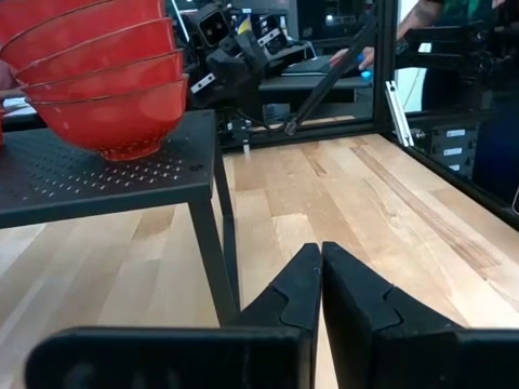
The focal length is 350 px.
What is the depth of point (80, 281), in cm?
38.6
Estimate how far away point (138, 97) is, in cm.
24.5
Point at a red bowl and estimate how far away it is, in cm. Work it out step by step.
Pixel: (143, 41)
Edge pixels: (18, 73), (172, 34)
Size in pixels = sqrt((172 - 18)^2 + (73 - 34)^2) = 159 px
True size ≈ 10.4 cm
Distance from the camera = focal length * true size / size in pixels = 350 * 10.4 / 159 = 22.9 cm
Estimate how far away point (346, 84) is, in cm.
91.7
